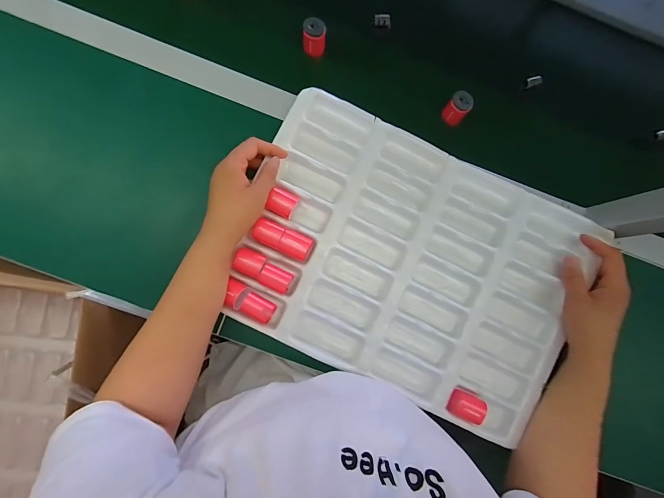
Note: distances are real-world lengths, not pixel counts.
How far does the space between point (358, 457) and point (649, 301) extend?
0.56 meters

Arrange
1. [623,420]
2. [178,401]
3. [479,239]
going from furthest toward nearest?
[623,420] → [479,239] → [178,401]

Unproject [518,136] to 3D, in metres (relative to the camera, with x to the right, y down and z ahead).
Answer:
(0.396, -0.239, 0.718)

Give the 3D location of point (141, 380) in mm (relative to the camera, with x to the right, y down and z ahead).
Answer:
(-192, 132, 340)

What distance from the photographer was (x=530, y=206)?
45.1cm

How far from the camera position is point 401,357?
0.43 metres

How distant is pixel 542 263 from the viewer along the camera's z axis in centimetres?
45.0

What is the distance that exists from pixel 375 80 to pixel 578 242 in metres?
0.91

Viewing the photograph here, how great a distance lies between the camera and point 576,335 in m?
0.43

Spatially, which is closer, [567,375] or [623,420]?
[567,375]

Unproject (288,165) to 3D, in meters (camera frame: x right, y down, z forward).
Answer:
(-0.059, -0.113, 0.460)

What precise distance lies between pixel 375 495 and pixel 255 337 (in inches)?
9.53

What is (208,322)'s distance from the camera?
1.289 ft

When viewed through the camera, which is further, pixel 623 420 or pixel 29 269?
pixel 623 420

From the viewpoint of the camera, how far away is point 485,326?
0.45 metres

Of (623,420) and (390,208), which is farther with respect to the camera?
(623,420)

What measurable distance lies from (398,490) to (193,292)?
270mm

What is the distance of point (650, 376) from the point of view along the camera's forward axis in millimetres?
581

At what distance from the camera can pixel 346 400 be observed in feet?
0.96

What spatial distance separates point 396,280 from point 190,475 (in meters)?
0.30

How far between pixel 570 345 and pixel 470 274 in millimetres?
153

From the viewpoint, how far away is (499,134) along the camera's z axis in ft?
2.56

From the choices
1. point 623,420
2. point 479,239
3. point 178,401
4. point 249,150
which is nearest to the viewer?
point 178,401
